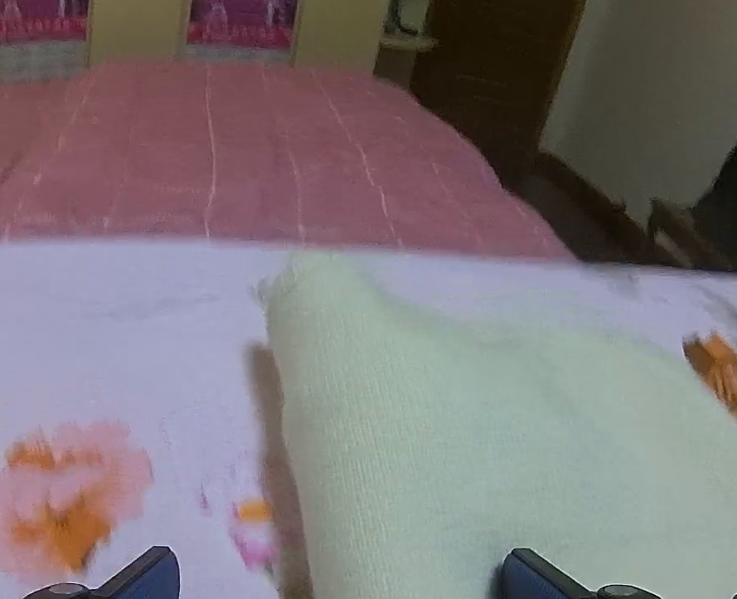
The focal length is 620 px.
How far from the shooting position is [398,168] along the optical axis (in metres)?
1.296

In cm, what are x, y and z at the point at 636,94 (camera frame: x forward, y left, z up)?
(276.1, -130.3, 105.2)

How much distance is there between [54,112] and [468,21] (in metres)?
2.104

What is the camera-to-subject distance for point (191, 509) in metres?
0.205

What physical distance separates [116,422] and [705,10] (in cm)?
298.9

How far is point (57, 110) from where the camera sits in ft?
4.326

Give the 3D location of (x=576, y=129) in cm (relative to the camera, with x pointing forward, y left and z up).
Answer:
(315.9, -111.2, 94.7)

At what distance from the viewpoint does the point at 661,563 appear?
18.0cm

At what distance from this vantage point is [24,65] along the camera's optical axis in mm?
1931

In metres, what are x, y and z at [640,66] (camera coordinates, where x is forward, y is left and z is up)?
(2.712, -1.319, 1.191)

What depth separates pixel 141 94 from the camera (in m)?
1.440

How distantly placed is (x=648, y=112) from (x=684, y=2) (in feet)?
1.950

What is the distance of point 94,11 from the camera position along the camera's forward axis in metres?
1.920

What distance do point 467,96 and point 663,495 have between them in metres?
3.061

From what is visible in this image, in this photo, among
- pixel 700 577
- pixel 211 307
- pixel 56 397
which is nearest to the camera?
pixel 700 577

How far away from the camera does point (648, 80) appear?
2.675 metres

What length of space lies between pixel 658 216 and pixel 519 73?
4.340ft

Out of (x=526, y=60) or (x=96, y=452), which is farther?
(x=526, y=60)

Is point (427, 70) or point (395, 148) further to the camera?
point (427, 70)

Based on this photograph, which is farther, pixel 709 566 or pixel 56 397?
pixel 56 397

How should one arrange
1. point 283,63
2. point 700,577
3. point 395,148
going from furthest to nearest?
point 283,63
point 395,148
point 700,577

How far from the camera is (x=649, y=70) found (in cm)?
266.0

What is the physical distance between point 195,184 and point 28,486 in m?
0.920
